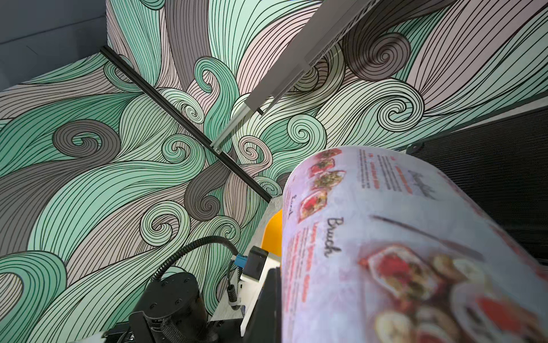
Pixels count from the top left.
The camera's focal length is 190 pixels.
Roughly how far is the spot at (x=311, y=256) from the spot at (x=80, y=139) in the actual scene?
90.7 centimetres
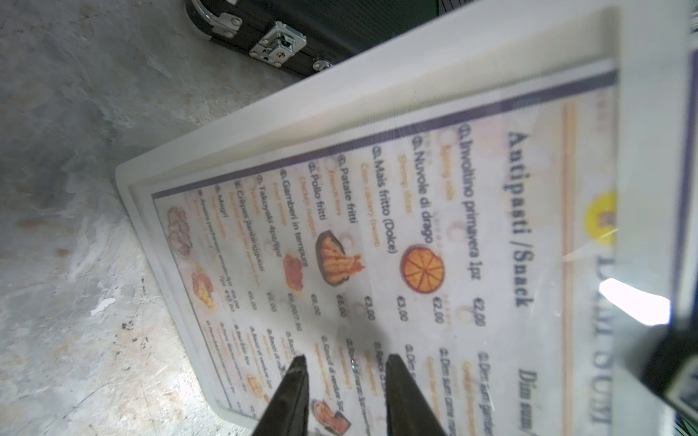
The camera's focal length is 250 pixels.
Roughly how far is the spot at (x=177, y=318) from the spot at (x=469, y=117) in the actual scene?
18.8 centimetres
